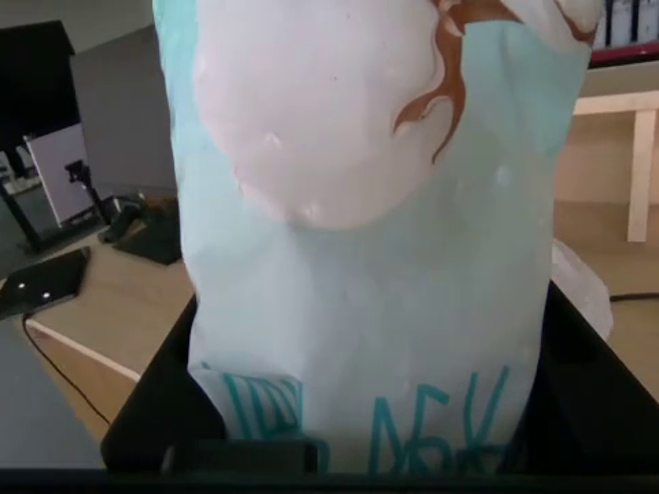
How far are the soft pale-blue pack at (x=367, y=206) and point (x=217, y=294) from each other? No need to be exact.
Roughly 0.03 m.

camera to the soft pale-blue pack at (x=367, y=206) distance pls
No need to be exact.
Roughly 0.06 m.

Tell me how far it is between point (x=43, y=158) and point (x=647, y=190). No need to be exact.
Roughly 1.26 m.

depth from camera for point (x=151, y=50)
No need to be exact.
Roughly 0.69 m.

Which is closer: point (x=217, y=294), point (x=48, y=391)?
Point (x=217, y=294).

